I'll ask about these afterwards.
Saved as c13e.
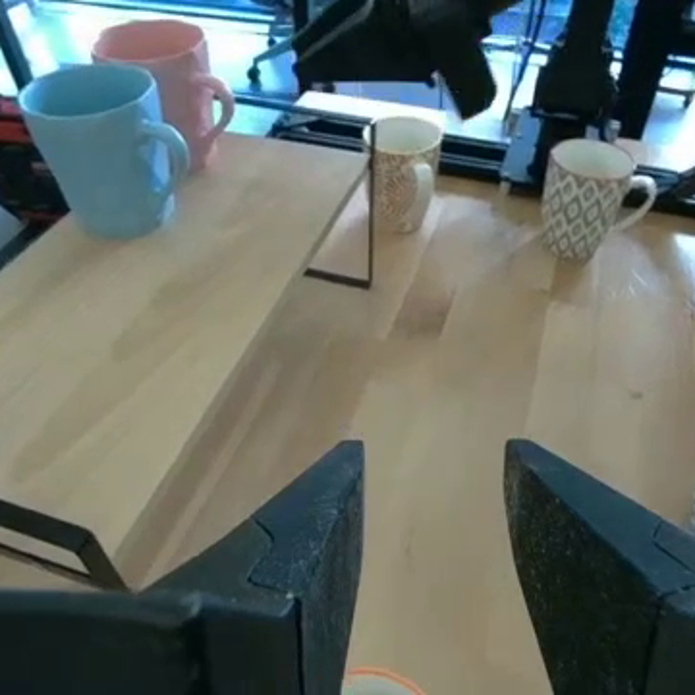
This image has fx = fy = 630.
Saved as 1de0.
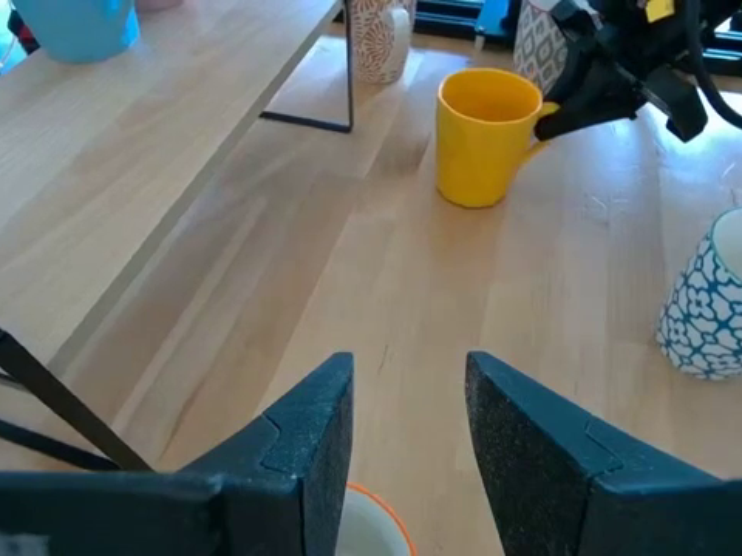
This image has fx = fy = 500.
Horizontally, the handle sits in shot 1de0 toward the right.
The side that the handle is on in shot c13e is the right.
